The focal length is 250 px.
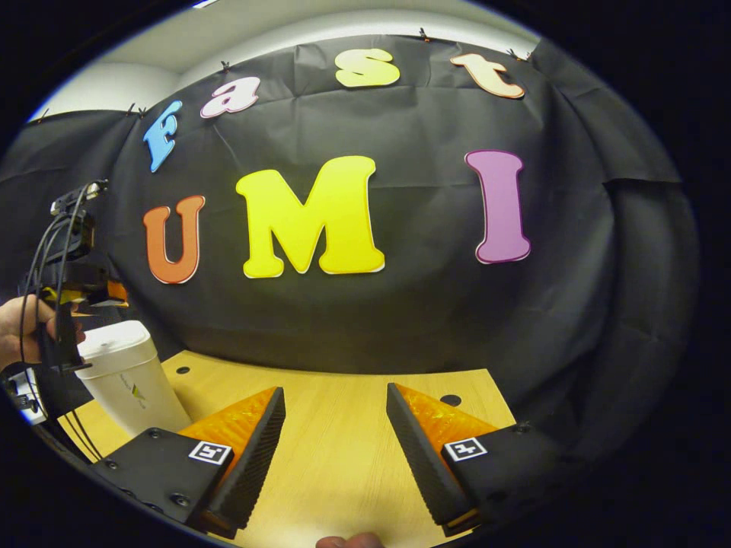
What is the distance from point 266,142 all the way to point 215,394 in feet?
2.599

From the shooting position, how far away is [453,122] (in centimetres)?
46.7

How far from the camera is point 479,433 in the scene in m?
0.081

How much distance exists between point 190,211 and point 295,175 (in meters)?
0.355

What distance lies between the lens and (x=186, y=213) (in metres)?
0.568

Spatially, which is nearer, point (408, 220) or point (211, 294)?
point (408, 220)

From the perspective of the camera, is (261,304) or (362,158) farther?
(261,304)

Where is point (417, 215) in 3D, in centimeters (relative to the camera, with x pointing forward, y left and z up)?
(50.4, -11.4, 14.1)

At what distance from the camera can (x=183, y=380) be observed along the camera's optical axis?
52.8 centimetres

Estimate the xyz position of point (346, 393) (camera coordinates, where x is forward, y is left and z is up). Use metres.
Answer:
(0.558, 0.042, -0.346)

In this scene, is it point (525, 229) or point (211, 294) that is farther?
point (211, 294)

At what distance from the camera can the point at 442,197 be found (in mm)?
489

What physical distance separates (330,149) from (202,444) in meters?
0.609

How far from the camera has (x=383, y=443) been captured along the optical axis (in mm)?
374

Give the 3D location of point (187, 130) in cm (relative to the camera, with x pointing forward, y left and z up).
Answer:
(52.4, 58.2, 57.8)

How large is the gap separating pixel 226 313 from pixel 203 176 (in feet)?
1.544

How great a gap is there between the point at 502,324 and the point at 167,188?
3.657 ft

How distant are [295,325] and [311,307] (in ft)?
0.254

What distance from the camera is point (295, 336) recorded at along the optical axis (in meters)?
0.607

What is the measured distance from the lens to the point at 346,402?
0.519 m

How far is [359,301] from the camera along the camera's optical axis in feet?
1.830
